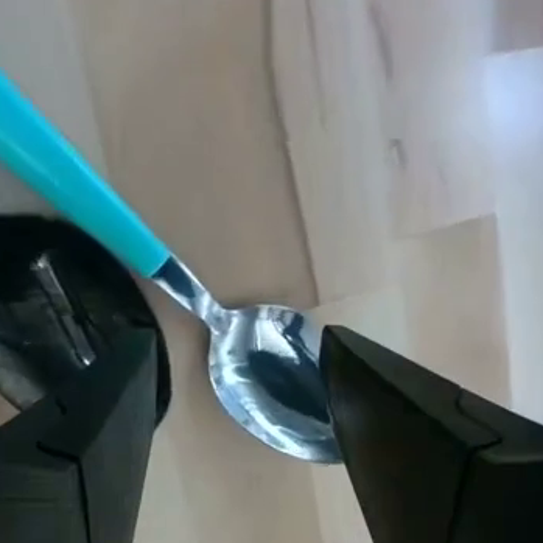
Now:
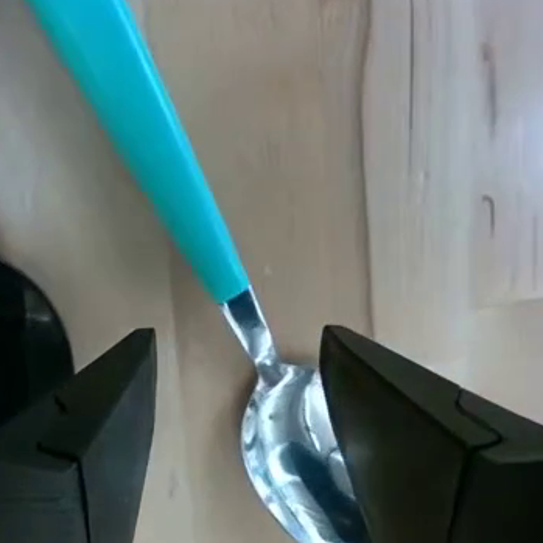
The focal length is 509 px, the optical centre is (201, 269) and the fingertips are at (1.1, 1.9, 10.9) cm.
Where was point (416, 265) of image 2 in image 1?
[341, 207]
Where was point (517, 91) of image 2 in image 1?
[406, 44]
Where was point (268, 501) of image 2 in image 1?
[246, 424]
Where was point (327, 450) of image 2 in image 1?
[287, 361]
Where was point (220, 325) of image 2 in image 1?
[162, 294]
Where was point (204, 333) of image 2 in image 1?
[155, 302]
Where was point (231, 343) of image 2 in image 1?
[177, 307]
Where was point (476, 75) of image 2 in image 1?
[368, 27]
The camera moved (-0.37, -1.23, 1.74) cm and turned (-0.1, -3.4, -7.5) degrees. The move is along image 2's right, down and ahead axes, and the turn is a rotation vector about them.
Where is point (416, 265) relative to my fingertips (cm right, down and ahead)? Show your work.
Match in image 1: (341, 207)
Lens distortion: small
Corrected for the turn = (341, 207) rotated by (0.1, 3.4, 7.5) degrees = (381, 226)
Disparity in y = 226 − 265 = -39 px
Pixels from centre = 226 − 269 = -43 px
Depth = (focal length × move down − pixels from centre × move ahead) ÷ disparity = (509 × (-1.23) − (-43) × 1.74) ÷ (-39) = (-626.07 − (-74.82)) ÷ (-39) = -551.25 ÷ (-39) = 14.1 cm
Right of the camera = (x − centre x) × depth ÷ focal length = (416 − 201) × 14.1 ÷ 509 = 6.0 cm
Down from the camera = (y − centre y) × depth ÷ focal length = (265 − 269) × 14.1 ÷ 509 = -0.1 cm
Offset = (right, down, depth) − fingertips = (6.0, -0.1, 14.1) − (1.1, 1.9, 10.9) = (4.9, -2.0, 3.2) cm
Is that point where the fingertips would close? no
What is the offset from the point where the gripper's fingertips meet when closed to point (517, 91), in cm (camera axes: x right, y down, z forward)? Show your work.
Match in image 1: (406, 44)
Lens distortion: small
Corrected for the turn = (406, 44) rotated by (0.1, 3.4, 7.5) degrees = (471, 68)
Disparity in x = 471 − 517 = -46 px
Pixels from centre = 471 − 201 = 270 px
Depth = (focal length × move right − pixels from centre × move ahead) ÷ disparity = (509 × (-0.37) − 270 × 1.74) ÷ (-46) = (-188.33 − 469.8) ÷ (-46) = -658.13 ÷ (-46) = 14.3 cm
Right of the camera ≈ 9.0 cm
Down from the camera ≈ -5.1 cm
Offset = (right, down, depth) − fingertips = (9.0, -5.1, 14.3) − (1.1, 1.9, 10.9) = (7.9, -7.0, 3.4) cm
Is that point where the fingertips would close? no
